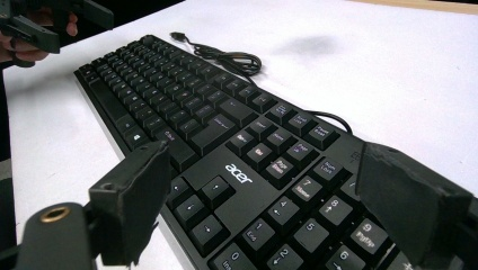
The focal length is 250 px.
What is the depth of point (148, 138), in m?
0.204
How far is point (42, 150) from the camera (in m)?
0.250
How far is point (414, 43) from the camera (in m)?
0.271
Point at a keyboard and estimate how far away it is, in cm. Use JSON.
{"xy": [263, 210], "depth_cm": 13.9}
